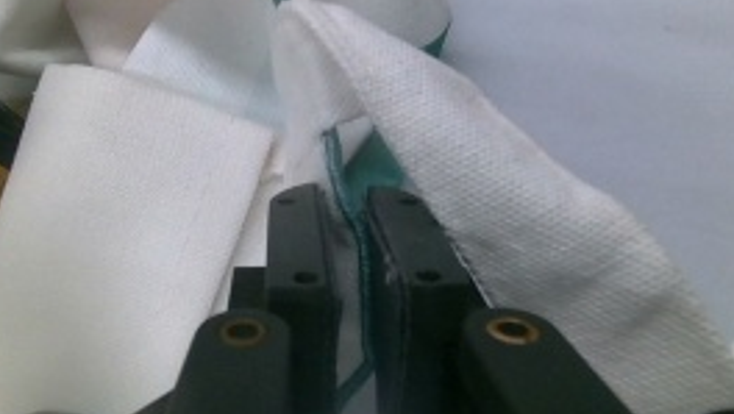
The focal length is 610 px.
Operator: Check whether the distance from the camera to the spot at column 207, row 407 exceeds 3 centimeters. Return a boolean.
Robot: true
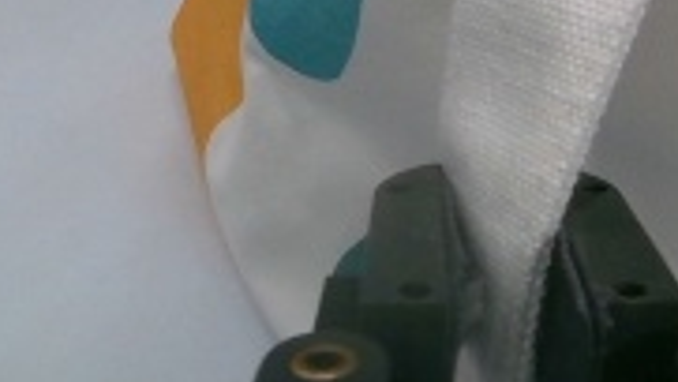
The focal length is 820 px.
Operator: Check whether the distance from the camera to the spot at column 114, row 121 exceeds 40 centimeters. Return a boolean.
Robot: false
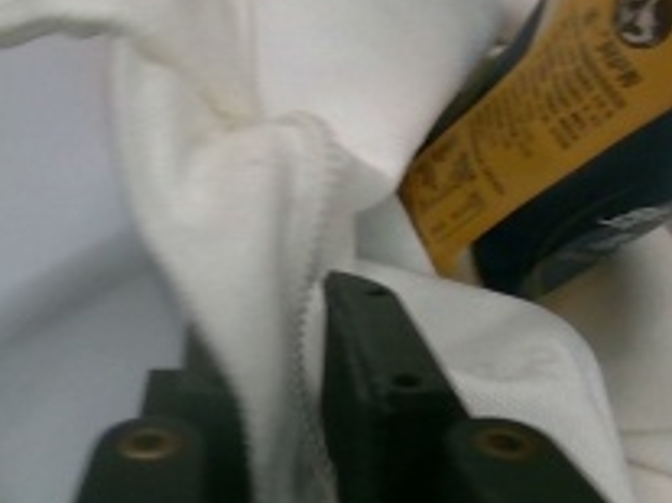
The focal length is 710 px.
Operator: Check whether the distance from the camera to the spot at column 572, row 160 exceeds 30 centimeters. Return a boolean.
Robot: false
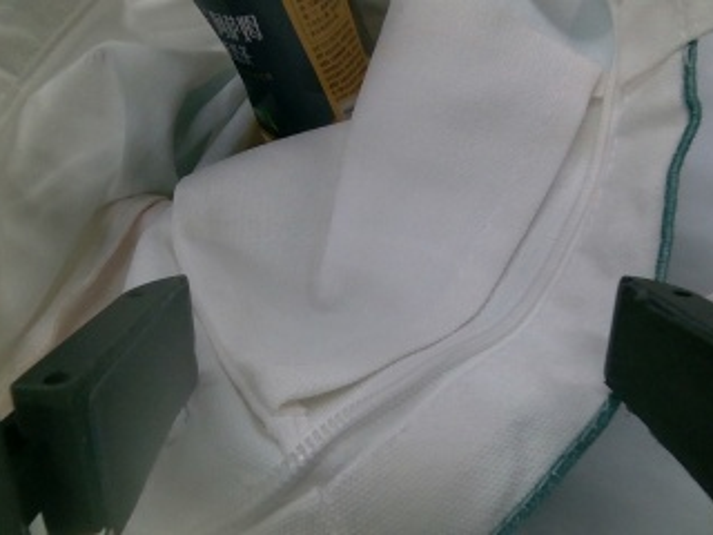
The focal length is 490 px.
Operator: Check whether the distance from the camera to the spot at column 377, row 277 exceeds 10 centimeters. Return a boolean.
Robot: true
